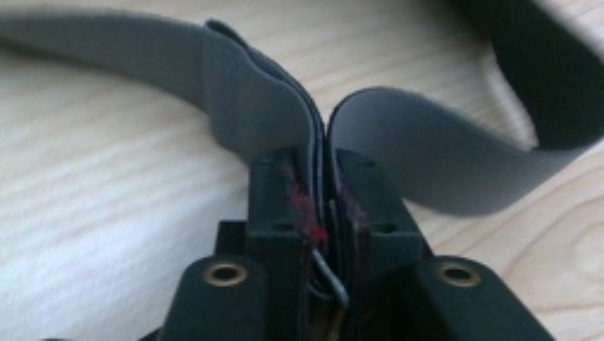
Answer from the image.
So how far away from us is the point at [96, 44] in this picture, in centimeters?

approx. 12.5 centimeters

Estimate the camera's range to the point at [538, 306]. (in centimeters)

approx. 11.3 centimeters

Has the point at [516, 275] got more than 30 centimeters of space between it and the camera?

no

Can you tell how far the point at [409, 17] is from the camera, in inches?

approx. 6.2 inches

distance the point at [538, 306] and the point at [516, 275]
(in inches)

approx. 0.3 inches

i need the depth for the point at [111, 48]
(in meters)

approx. 0.127 meters

